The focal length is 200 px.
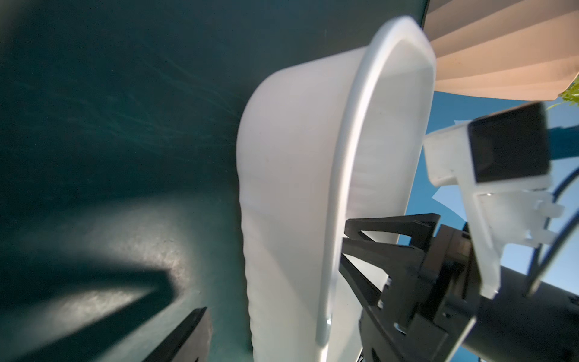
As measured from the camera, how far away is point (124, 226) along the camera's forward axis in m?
0.075

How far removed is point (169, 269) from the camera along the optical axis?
93 mm

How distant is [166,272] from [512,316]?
0.647 feet

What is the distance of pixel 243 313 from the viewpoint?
14.5cm

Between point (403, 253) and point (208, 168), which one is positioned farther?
point (403, 253)

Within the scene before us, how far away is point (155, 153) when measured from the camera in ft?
0.253

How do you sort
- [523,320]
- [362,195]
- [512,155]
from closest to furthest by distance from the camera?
[512,155] → [523,320] → [362,195]

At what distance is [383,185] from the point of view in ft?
0.631

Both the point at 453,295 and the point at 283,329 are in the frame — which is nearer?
the point at 283,329

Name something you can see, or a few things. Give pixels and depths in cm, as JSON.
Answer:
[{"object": "ribbed peach flower pot", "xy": [501, 47], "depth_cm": 25.2}]

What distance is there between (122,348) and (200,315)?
1.46 inches

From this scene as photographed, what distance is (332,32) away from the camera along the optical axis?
5.54 inches

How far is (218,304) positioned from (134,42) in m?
0.125

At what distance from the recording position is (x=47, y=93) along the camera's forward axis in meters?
0.054

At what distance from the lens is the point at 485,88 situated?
291mm

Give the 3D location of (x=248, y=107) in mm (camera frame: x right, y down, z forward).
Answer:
(-18, -37, 96)

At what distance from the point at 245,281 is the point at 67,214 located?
0.327ft

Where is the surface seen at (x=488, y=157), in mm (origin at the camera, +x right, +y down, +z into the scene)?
(101, -16, 101)
